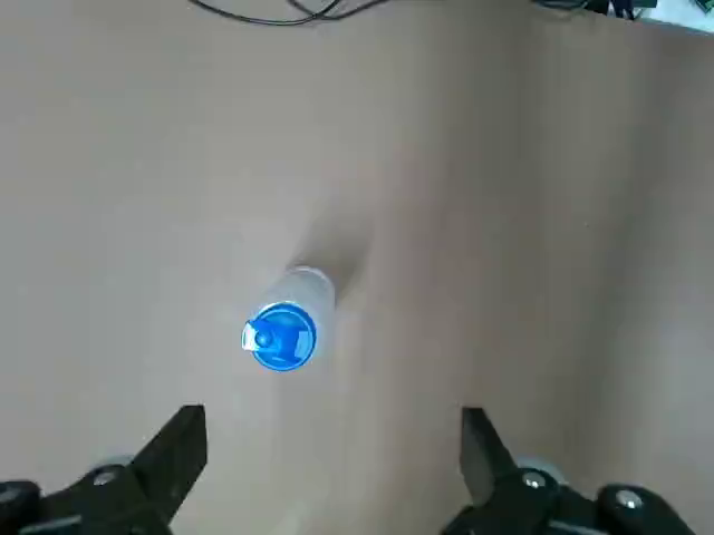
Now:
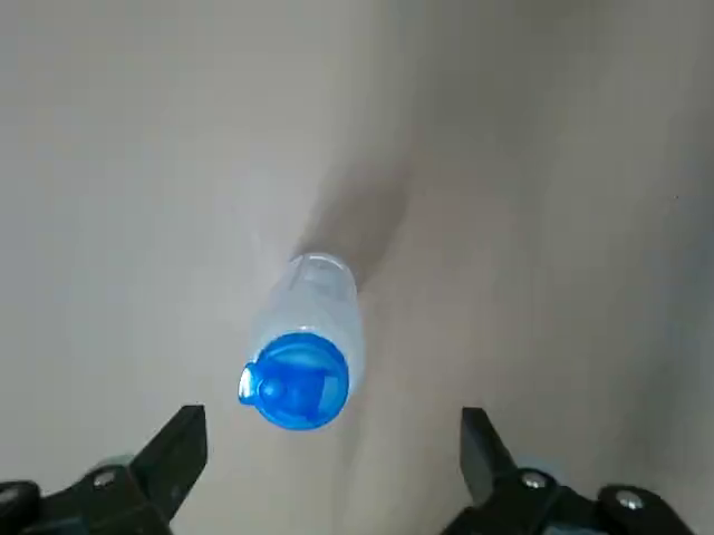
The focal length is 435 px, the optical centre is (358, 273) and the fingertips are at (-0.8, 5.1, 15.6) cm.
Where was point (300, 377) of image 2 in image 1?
[282, 331]
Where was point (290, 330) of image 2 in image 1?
[278, 302]
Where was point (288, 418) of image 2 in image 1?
[274, 360]
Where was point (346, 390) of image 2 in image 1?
[313, 344]
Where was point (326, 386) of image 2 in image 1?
[300, 338]
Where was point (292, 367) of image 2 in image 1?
[278, 324]
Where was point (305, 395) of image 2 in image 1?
[285, 343]
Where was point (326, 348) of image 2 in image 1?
[301, 314]
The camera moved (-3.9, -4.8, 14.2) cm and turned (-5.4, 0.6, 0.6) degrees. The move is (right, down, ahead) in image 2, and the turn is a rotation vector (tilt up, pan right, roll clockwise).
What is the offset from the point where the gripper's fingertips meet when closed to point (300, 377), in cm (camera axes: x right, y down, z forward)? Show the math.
Same point in image 1: (282, 331)
Lens distortion: small
With the camera's turn undone = (282, 331) rotated by (5.4, -0.6, -0.6) degrees = (278, 291)
Disparity in y = 291 - 377 = -86 px
Pixels from centre = 291 - 273 = 18 px
Depth = (focal length * move down - pixels from centre * move ahead) / disparity = (435 * (-4.8) - 18 * 14.2) / (-86) = (-2088 - 255.6) / (-86) = -2343.6 / (-86) = 27.3 cm
Right of the camera = (x - centre x) * depth / focal length = (300 - 358) * 27.3 / 435 = -3.6 cm
Down from the camera = (y - centre y) * depth / focal length = (377 - 273) * 27.3 / 435 = 6.5 cm
From the fingertips = (right, down, depth) - fingertips = (-3.6, 6.5, 27.3) - (-0.8, 5.1, 15.6) = (-2.8, 1.4, 11.7) cm
If I closed now, would that point be between the fingertips? no
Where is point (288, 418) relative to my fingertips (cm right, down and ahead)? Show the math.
Same point in image 1: (274, 360)
Lens distortion: small
With the camera's turn undone = (274, 360) rotated by (5.4, -0.6, -0.6) degrees = (271, 319)
Disparity in y = 319 - 418 = -99 px
Pixels from centre = 319 - 273 = 46 px
Depth = (focal length * move down - pixels from centre * move ahead) / disparity = (435 * (-4.8) - 46 * 14.2) / (-99) = (-2088 - 653.2) / (-99) = -2741.2 / (-99) = 27.7 cm
Right of the camera = (x - centre x) * depth / focal length = (288 - 358) * 27.7 / 435 = -4.5 cm
Down from the camera = (y - centre y) * depth / focal length = (418 - 273) * 27.7 / 435 = 9.2 cm
From the fingertips = (right, down, depth) - fingertips = (-4.5, 9.2, 27.7) - (-0.8, 5.1, 15.6) = (-3.7, 4.1, 12.1) cm
If I closed now, would that point be between the fingertips? no
